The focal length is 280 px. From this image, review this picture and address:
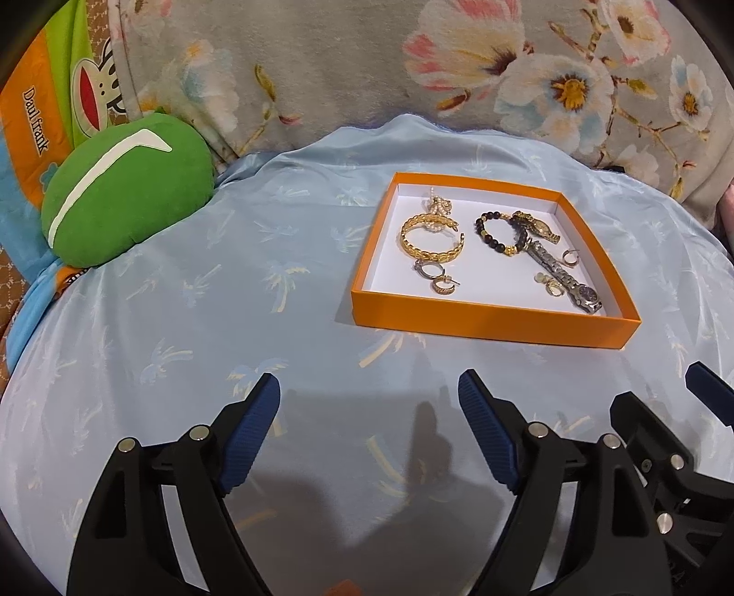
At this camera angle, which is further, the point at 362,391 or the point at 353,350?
the point at 353,350

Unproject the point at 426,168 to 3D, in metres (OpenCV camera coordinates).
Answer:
(0.077, -0.169, 0.338)

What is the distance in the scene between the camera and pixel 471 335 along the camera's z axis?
6.62 inches

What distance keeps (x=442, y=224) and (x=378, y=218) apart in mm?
71

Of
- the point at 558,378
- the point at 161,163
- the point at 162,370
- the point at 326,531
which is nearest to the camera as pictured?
the point at 326,531

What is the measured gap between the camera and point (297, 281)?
0.222m

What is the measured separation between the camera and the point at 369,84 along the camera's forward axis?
33.2cm

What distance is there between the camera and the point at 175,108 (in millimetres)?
354

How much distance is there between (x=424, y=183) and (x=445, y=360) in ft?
0.733

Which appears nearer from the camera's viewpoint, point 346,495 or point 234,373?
point 346,495

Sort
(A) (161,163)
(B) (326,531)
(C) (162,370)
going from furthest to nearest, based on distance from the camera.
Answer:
(A) (161,163)
(C) (162,370)
(B) (326,531)

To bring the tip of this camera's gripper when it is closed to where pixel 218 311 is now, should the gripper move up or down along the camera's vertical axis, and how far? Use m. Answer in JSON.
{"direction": "up", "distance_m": 0.024}

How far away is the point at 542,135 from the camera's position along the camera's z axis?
13.24 inches

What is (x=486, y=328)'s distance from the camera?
0.161 m

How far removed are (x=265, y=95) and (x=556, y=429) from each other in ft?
1.737

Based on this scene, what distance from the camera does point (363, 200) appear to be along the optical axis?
32.1cm

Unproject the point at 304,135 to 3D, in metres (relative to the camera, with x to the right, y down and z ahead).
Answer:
(-0.103, -0.266, 0.401)

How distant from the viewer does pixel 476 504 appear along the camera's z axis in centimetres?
9.7

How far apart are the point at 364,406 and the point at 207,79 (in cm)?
52.2

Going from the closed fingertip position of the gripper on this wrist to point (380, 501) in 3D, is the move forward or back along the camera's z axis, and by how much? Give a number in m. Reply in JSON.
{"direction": "back", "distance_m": 0.026}

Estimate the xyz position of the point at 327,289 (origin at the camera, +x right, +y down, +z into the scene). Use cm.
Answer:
(-3.0, -0.6, 21.2)

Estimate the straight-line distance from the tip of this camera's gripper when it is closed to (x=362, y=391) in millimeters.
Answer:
25

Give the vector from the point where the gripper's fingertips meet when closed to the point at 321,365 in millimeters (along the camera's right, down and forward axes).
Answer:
(-27, 5, 33)

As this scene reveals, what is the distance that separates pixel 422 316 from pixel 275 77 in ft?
1.371

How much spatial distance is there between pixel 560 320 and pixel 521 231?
136 millimetres

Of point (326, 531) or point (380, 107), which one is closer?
point (326, 531)

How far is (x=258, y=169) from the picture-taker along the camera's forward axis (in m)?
0.435
